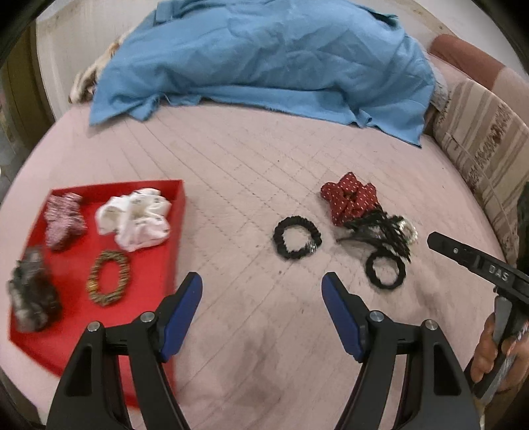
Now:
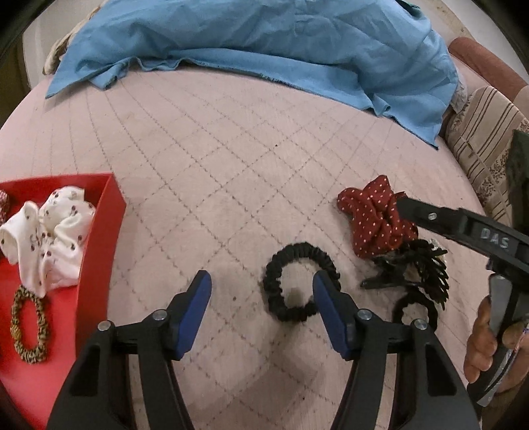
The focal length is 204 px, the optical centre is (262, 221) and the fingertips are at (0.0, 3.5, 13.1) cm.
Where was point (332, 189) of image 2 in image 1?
[316, 185]
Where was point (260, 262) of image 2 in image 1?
[271, 227]
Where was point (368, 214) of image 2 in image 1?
[339, 197]
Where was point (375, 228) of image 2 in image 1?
[343, 205]
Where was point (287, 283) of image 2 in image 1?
[287, 238]
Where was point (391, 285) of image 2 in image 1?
[363, 245]
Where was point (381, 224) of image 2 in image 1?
[347, 202]
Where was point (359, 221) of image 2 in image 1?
[334, 203]
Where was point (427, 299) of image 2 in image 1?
[394, 254]
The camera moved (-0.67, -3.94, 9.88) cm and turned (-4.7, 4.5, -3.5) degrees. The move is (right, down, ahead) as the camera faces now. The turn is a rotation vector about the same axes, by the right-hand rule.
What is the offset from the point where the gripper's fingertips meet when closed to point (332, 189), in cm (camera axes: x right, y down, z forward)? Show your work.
In image 1: (316, 185)
Lens distortion: small
Corrected for the turn = (316, 185) rotated by (4.7, -4.5, 3.5) degrees = (303, 171)
Parallax in x = 303 − 332 = -29 px
Pixels from centre = 303 − 262 = 41 px
Depth = (focal length × move right − pixels from centre × move ahead) / parallax = (204 × (-0.67) − 41 × 9.88) / (-29) = (-136.68 − 405.08) / (-29) = -541.76 / (-29) = 18.7 cm
Right of the camera ≈ 6.7 cm
Down from the camera ≈ -3.1 cm
Offset = (right, down, depth) − fingertips = (6.7, -3.1, 18.7) − (0.0, 3.5, 13.1) = (6.7, -6.6, 5.6) cm
Between the fingers? no
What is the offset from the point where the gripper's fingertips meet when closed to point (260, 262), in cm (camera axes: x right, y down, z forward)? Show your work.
In image 1: (271, 227)
Lens distortion: small
Corrected for the turn = (271, 227) rotated by (4.7, -4.5, 3.5) degrees = (255, 210)
Parallax in y = 210 − 262 = -52 px
Pixels from centre = 210 − 221 = -11 px
Depth = (focal length × move down − pixels from centre × move ahead) / parallax = (204 × (-3.94) − (-11) × 9.88) / (-52) = (-803.76 − (-108.68)) / (-52) = -695.08 / (-52) = 13.4 cm
Right of the camera = (x − centre x) × depth / focal length = (260 − 262) × 13.4 / 204 = -0.1 cm
Down from the camera = (y − centre y) × depth / focal length = (262 − 221) × 13.4 / 204 = 2.7 cm
Offset = (right, down, depth) − fingertips = (-0.1, 2.7, 13.4) − (0.0, 3.5, 13.1) = (-0.1, -0.8, 0.3) cm
Between the fingers? maybe
